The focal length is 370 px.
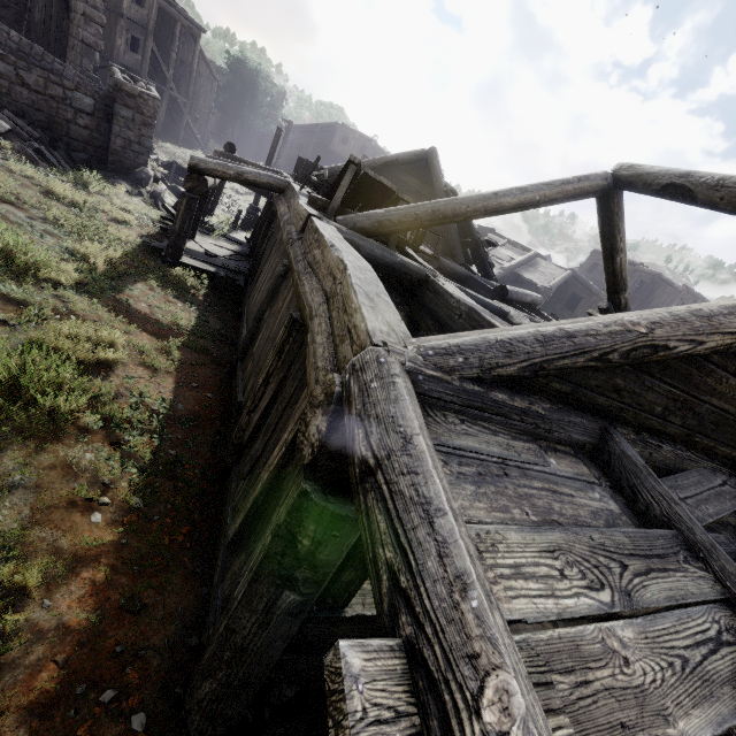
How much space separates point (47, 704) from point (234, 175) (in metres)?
9.93

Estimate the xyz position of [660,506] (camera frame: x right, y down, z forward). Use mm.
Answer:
(2030, 961, 2553)

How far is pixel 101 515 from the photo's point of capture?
3855 millimetres

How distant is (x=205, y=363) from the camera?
6.90 meters

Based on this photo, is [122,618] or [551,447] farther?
[122,618]

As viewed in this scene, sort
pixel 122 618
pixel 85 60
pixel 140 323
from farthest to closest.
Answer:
pixel 85 60 → pixel 140 323 → pixel 122 618

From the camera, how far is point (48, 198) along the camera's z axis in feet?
29.7

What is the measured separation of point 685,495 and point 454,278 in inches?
414

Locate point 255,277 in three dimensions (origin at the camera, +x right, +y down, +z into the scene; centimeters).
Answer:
(-292, -235, 957)

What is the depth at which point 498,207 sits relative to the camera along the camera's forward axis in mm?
6520

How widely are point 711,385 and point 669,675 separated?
2591 mm

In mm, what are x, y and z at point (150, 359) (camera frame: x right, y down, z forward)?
(-3618, -143, 6109)

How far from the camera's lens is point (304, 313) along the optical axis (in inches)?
153

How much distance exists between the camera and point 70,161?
1270 cm

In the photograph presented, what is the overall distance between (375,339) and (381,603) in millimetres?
1406

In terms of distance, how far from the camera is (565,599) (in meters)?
1.63

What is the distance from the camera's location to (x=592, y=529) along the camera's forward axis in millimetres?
2074

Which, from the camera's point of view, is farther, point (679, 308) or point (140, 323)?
point (140, 323)

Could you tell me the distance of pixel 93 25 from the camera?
52.8ft

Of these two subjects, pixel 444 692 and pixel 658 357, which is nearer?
pixel 444 692

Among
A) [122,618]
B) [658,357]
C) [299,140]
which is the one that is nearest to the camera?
[658,357]

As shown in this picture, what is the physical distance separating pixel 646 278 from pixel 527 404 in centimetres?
3303

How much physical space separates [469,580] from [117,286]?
349 inches
